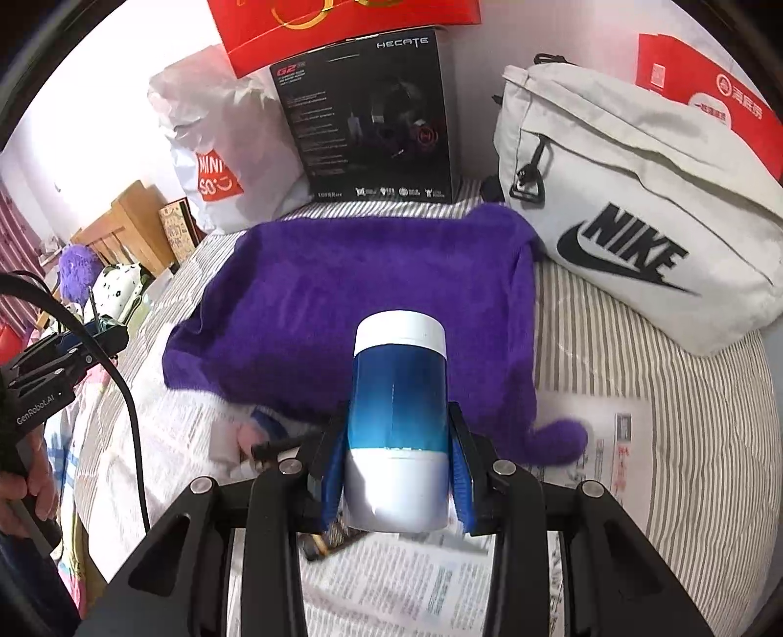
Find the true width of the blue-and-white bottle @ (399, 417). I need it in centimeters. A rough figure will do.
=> About 3 cm, judging by the image.
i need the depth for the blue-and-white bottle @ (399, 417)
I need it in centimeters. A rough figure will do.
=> It's about 9 cm away.
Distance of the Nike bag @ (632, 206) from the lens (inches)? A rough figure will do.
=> Estimated at 7 in.
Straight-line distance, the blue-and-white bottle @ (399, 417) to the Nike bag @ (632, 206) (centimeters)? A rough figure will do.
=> About 24 cm, straight-line.
